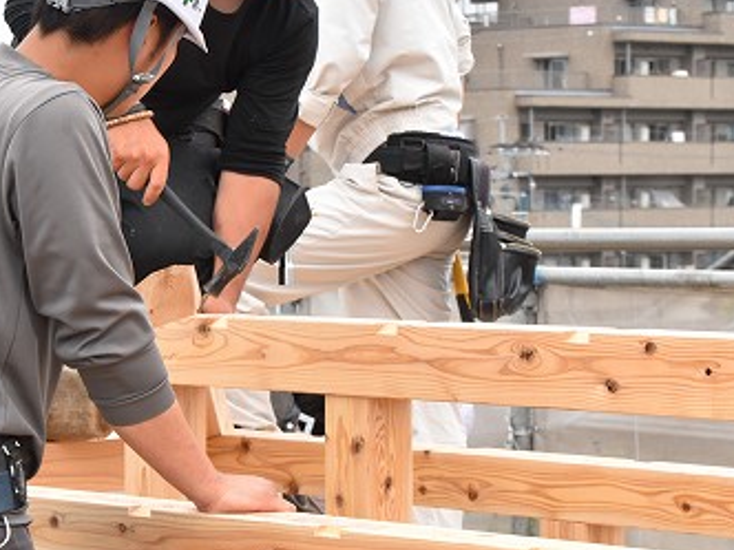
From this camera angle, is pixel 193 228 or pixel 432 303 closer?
pixel 193 228

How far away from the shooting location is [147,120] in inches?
149

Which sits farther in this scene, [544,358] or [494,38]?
[494,38]

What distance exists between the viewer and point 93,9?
2822 millimetres

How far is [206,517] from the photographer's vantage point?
10.5 feet

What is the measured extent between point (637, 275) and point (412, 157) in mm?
1465

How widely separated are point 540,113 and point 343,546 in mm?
65674

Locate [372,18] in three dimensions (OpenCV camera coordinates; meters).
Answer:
(0.02, -0.77, 5.39)

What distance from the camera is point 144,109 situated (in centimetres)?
403

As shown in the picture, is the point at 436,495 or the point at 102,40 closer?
the point at 102,40

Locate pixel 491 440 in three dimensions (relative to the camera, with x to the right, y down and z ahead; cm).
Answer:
(49, 66, 722)

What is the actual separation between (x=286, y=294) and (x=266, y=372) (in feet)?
5.19

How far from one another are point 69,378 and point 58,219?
962 mm

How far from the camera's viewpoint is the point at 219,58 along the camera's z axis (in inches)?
167

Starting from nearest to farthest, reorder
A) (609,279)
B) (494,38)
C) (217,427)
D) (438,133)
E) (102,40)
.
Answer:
(102,40) < (217,427) < (438,133) < (609,279) < (494,38)

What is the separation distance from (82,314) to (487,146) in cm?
6297

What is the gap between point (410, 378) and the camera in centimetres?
389

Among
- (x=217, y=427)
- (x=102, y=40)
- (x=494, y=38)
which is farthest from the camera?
(x=494, y=38)

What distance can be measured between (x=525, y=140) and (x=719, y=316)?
61.0 meters

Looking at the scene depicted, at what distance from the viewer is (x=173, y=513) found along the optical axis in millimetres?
3233

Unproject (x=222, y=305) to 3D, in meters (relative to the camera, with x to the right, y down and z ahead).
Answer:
(-0.36, 0.08, 4.47)

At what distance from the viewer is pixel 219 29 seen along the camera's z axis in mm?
4182

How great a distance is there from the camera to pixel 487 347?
12.8ft
